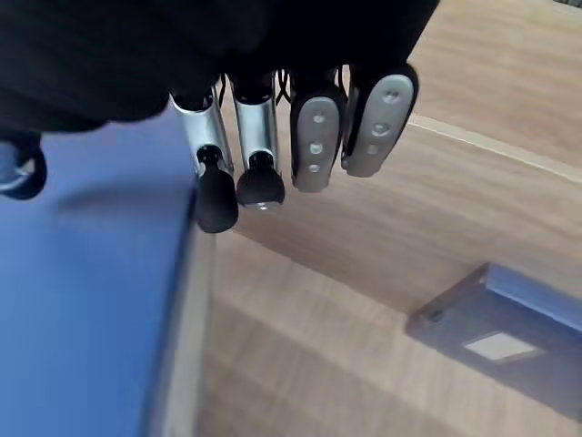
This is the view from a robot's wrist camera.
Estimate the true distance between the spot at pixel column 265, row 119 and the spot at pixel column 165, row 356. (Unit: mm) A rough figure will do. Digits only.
100

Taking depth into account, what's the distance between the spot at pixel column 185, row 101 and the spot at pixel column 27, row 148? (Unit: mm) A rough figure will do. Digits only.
88

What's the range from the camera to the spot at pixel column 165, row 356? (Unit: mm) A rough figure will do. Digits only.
112

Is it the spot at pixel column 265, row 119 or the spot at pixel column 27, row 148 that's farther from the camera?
spot at pixel column 27, row 148

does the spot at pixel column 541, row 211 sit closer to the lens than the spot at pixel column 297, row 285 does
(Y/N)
Y

